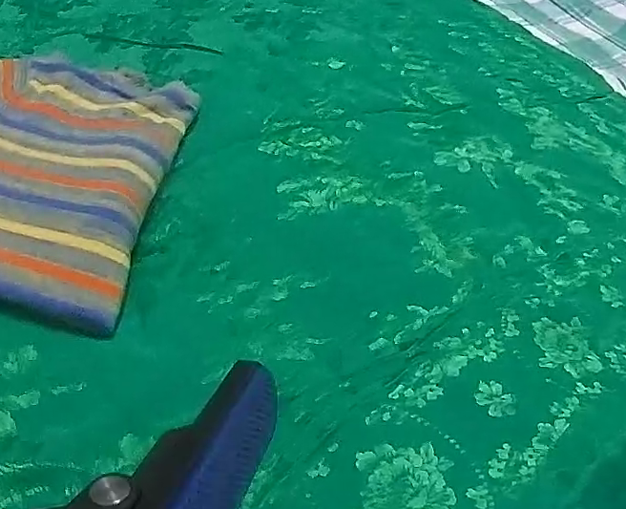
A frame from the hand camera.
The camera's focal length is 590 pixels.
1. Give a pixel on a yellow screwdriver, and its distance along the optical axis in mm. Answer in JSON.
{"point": null, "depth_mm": null}
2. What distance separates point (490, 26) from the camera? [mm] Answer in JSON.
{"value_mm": 959}
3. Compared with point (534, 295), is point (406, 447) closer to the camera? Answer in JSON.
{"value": true}
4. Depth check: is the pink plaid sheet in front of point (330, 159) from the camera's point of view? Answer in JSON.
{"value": null}
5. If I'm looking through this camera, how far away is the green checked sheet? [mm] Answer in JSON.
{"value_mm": 1136}
